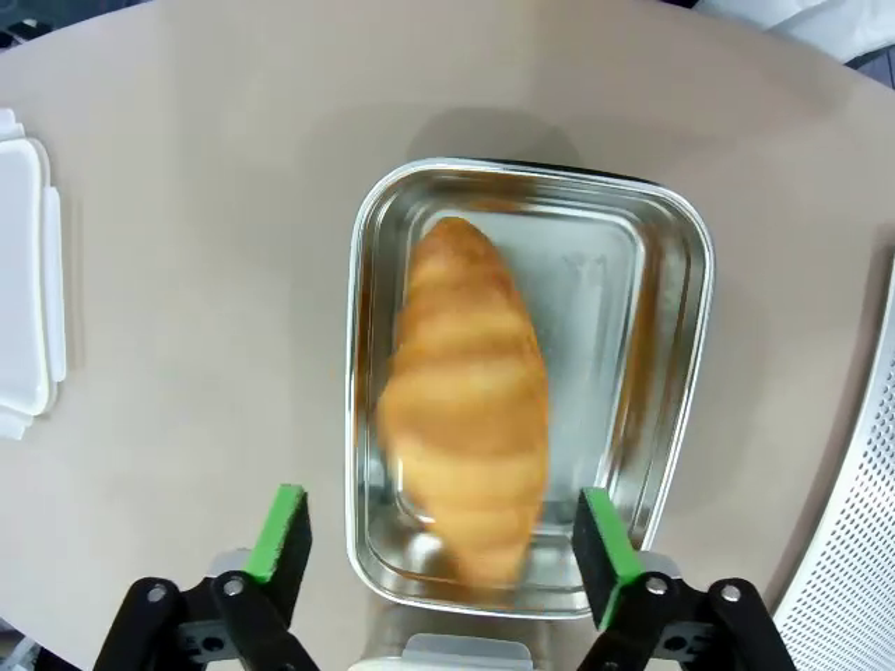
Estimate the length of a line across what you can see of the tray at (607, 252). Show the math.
Real size ≈ 12.8 cm
Opposite edges: (347, 372), (688, 407)
Size in the image = √((688 - 347)² + (407 - 372)²) = 343 px
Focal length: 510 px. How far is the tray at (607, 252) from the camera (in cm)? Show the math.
Distance from the camera = focal length · real size / size in the image = 510 · 12.8 / 343 = 19.0 cm
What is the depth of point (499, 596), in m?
0.212
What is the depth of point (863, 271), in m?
0.198
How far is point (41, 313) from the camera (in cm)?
25.4
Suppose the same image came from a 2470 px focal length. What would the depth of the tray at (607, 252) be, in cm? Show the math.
Distance from the camera = focal length · real size / size in the image = 2470 · 12.8 / 343 = 92.2 cm
